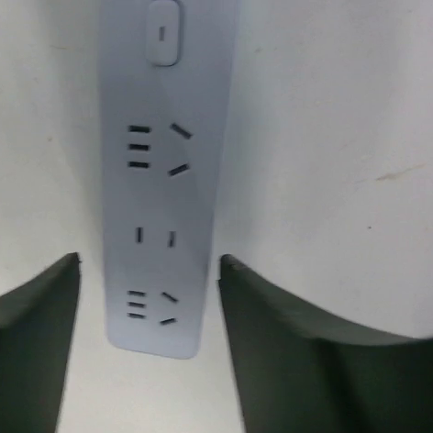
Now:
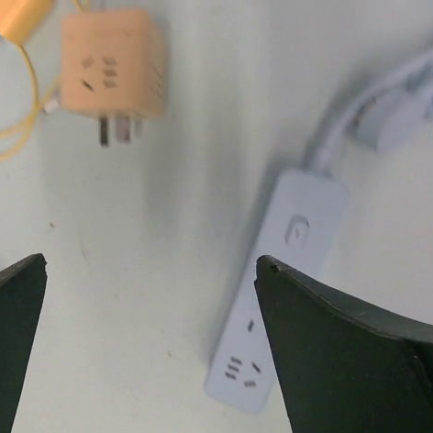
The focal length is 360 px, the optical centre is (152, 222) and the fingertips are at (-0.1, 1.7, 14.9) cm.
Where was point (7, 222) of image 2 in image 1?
out of view
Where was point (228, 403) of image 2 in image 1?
[145, 352]
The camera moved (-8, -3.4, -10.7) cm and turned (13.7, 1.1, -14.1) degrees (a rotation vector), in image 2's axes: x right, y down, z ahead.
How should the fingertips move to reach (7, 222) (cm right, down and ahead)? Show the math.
Match in image 1: out of view, so can't triangulate
Depth ≈ 31.1 cm
Right of the camera = (x - centre x) * depth / focal length = (7 - 152) * 31.1 / 360 = -12.5 cm
Down from the camera = (y - centre y) * depth / focal length = (222 - 222) * 31.1 / 360 = 0.0 cm
Offset = (right, down, depth) - fingertips = (-12.5, 0.0, 31.1) - (-0.1, 1.7, 14.9) = (-12.4, -1.7, 16.2) cm
Between the fingers? no
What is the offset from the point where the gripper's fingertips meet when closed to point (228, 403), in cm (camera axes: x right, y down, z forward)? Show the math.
Match in image 1: (145, 352)
Lens distortion: small
Corrected for the turn = (145, 352) rotated by (-13.7, -1.1, 14.1) degrees = (90, 452)
Parallax in x = 90 - 228 = -138 px
Pixels from centre = 90 - 152 = -62 px
Depth = (focal length * move right - pixels from centre * move ahead) / parallax = (360 * (-8) - (-62) * (-10.7)) / (-138) = (-2880 - 663.4) / (-138) = -3543.4 / (-138) = 25.7 cm
Right of the camera = (x - centre x) * depth / focal length = (228 - 152) * 25.7 / 360 = 5.4 cm
Down from the camera = (y - centre y) * depth / focal length = (403 - 222) * 25.7 / 360 = 12.9 cm
Offset = (right, down, depth) - fingertips = (5.4, 12.9, 25.7) - (-0.1, 1.7, 14.9) = (5.5, 11.2, 10.8) cm
Between the fingers? no
